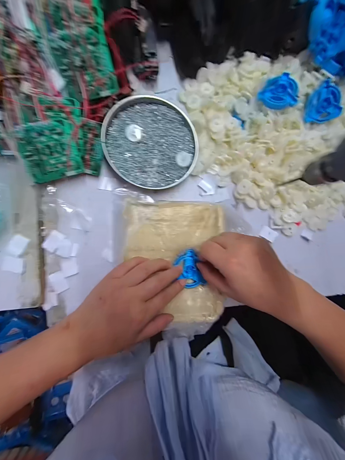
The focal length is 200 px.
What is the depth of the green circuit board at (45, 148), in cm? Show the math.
Endpoints: (39, 121), (55, 181)
Actual span: about 8.5 cm
Span in the image = sqrt((55 - 39)^2 + (181 - 121)^2) = 62 px
Depth = focal length * actual span / span in the image = 200 * 8.5 / 62 = 27.4 cm
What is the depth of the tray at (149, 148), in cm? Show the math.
Endpoints: (101, 142), (198, 142)
Actual span: about 14.6 cm
Span in the image = 198 - 101 = 97 px
Depth = focal length * actual span / span in the image = 200 * 14.6 / 97 = 30.1 cm
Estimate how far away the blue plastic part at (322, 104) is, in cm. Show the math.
Endpoints: (323, 81), (323, 123)
Actual span: about 6.4 cm
Span in the image = 123 - 81 = 42 px
Depth = focal length * actual span / span in the image = 200 * 6.4 / 42 = 30.5 cm
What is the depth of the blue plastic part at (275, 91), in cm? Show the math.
Endpoints: (256, 95), (298, 95)
Actual span: about 6.3 cm
Span in the image = 298 - 256 = 42 px
Depth = focal length * actual span / span in the image = 200 * 6.3 / 42 = 30.0 cm
